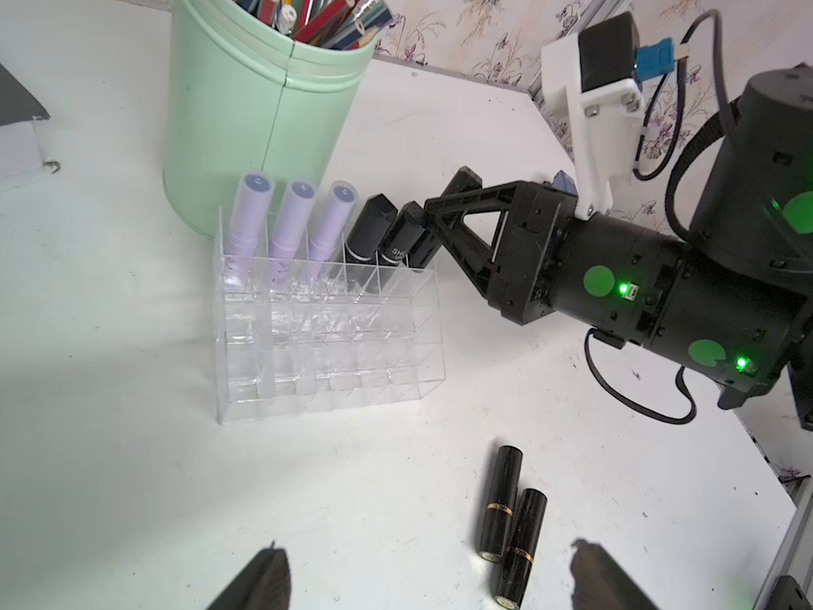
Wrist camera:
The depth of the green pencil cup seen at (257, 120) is 22 centimeters.
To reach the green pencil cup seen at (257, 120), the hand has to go left.
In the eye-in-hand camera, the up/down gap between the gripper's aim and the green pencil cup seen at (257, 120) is 8 centimeters up.
